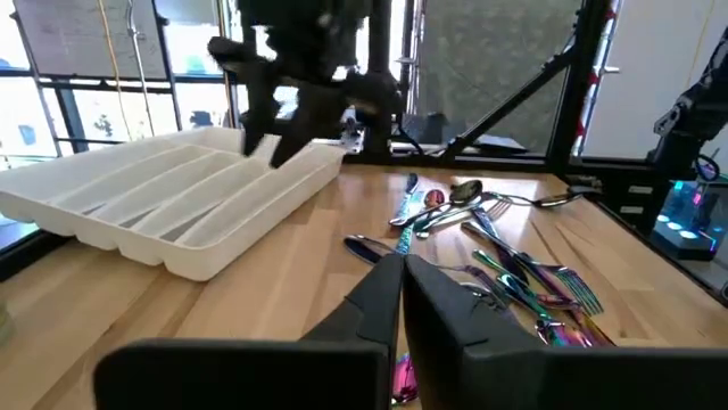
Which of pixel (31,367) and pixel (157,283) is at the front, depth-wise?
Pixel (31,367).
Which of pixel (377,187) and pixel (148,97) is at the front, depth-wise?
Pixel (377,187).
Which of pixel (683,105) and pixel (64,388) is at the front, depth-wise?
Pixel (64,388).
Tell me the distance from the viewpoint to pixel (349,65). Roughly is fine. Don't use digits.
Thirty-seven centimetres.
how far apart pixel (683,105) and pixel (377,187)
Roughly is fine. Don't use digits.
Sixty-two centimetres.
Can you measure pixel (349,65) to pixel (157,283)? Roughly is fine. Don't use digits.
Thirty centimetres.
